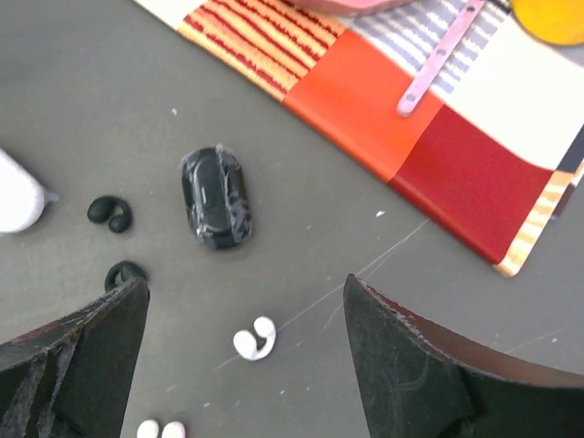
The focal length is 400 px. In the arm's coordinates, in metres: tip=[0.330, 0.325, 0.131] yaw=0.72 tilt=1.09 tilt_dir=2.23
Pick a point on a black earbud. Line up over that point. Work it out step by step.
Black earbud: at (99, 210)
Going straight down, the gripper lands at: (228, 302)
Gap right in the image ≈ -0.082 m
Gap up in the image ≈ 0.056 m
Image right, in the arm's axes = (cos(yaw), sin(yaw)) = (cos(0.72), sin(0.72)) = (0.752, 0.659)
Image up, in the arm's axes = (-sin(yaw), cos(yaw)) = (-0.659, 0.752)
Move = gap right × image right + gap up × image up = -0.082 × (0.752, 0.659) + 0.056 × (-0.659, 0.752) = (-0.099, -0.012) m
Goal = tip + move = (0.330, 0.325) + (-0.099, -0.012) = (0.231, 0.313) m
Length of the move = √((-0.099)² + (-0.012)²) = 0.100 m
Lined up before moving (within 0.02 m)? 0.100 ≥ 0.02, so no
